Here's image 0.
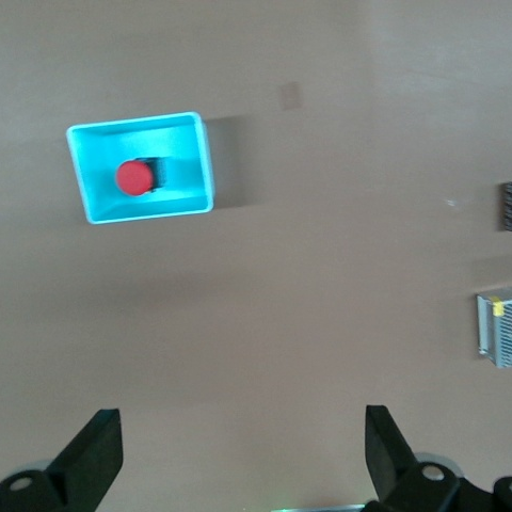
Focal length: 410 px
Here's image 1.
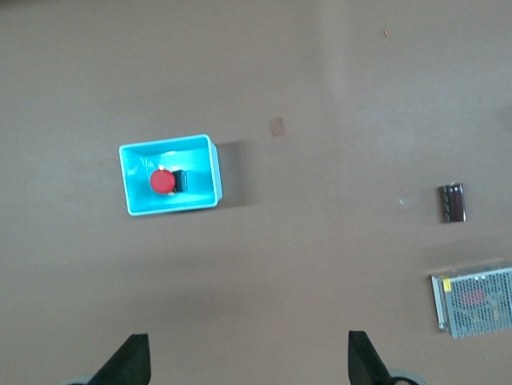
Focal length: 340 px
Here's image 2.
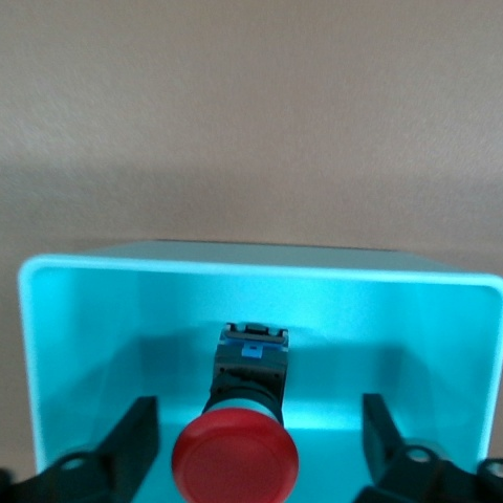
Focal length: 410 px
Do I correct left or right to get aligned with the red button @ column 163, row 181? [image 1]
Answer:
That's left.
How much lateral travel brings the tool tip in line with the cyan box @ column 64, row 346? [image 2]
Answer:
6.2 cm left, approximately.
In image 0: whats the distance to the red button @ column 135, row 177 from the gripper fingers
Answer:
roughly 34.8 cm
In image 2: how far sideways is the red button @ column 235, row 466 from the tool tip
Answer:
Best guess: 0.5 cm left.
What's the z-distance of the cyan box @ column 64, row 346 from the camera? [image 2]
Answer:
It's about 13.2 cm away.
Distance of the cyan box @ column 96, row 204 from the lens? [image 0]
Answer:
Close to 48.4 cm.
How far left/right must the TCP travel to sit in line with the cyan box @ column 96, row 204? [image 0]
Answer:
Best guess: 19.6 cm left.
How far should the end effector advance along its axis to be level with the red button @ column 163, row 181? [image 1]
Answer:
Roughly 35.0 cm ahead of the tips.
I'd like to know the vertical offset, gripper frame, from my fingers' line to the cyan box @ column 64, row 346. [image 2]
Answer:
About 3.5 cm up.
